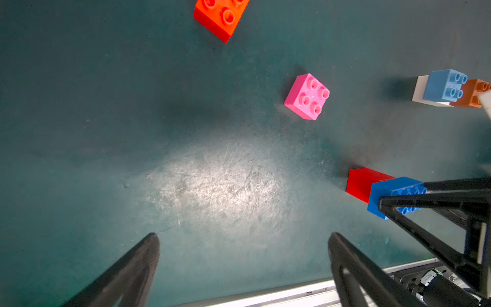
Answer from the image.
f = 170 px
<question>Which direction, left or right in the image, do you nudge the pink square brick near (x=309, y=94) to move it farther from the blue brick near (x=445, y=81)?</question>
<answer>left</answer>
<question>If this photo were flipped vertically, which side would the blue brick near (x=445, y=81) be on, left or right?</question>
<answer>right</answer>
